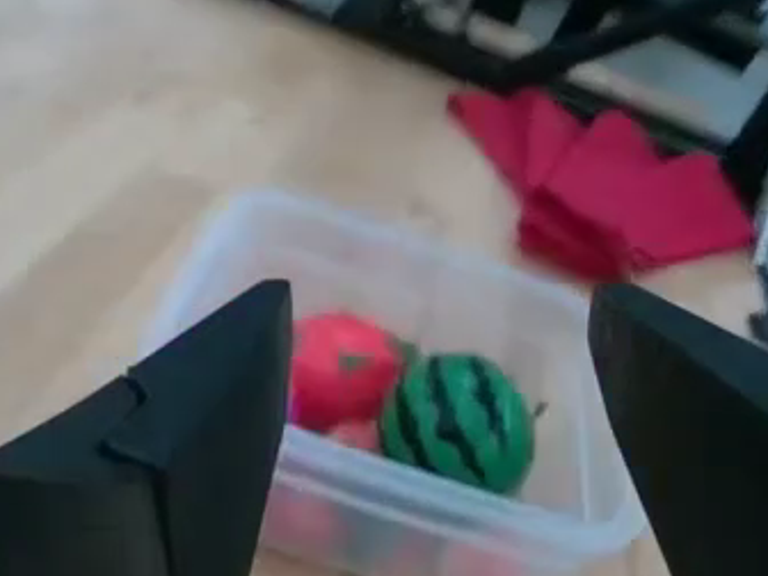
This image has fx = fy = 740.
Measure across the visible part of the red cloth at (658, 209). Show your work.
Real size ≈ 20.9 cm
Edge pixels: (497, 169), (754, 233)
Apparent size = √((754 − 497)² + (233 − 169)²) = 265 px
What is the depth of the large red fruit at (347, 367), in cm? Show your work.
Real size ≈ 4.6 cm
Edge pixels: (347, 312), (347, 421)
Apparent size = 421 − 312 = 109 px
Distance = focal length × real size / apparent size = 740 × 4.6 / 109 = 31.2 cm
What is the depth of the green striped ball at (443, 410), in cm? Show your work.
Real size ≈ 5.5 cm
Edge pixels: (390, 393), (534, 440)
Apparent size = √((534 − 390)² + (440 − 393)²) = 151 px
Distance = focal length × real size / apparent size = 740 × 5.5 / 151 = 27.0 cm
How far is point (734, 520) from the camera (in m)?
0.071
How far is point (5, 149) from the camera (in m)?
0.405
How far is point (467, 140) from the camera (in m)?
0.571
